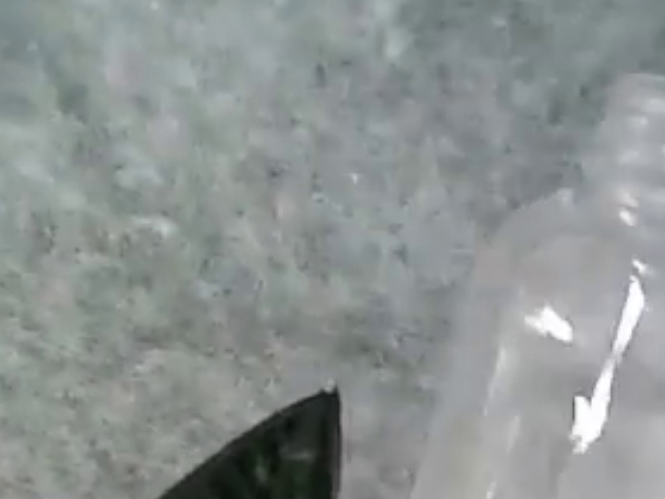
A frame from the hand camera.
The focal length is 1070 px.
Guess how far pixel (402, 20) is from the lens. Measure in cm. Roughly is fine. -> 15 centimetres.
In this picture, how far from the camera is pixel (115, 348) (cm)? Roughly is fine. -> 17 centimetres.
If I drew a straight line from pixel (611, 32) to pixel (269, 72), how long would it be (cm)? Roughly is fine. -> 5 centimetres.
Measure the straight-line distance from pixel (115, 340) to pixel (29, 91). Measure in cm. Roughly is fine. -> 4 centimetres.
